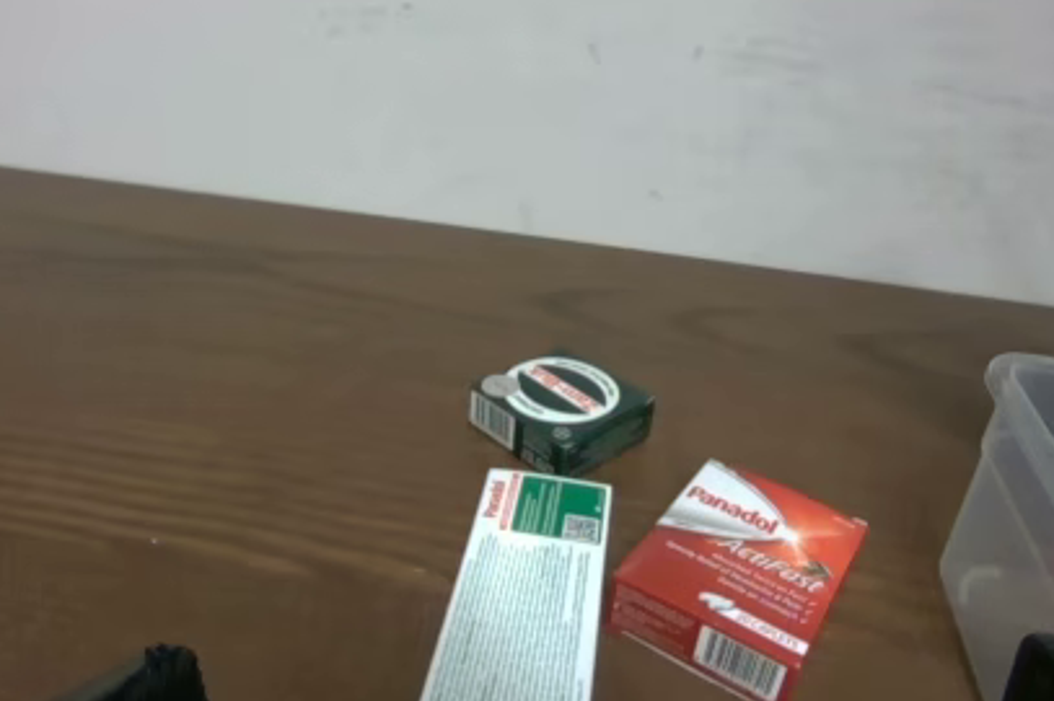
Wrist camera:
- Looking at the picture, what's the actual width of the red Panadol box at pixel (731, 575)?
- 6.8 cm
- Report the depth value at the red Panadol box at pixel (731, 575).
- 30.1 cm
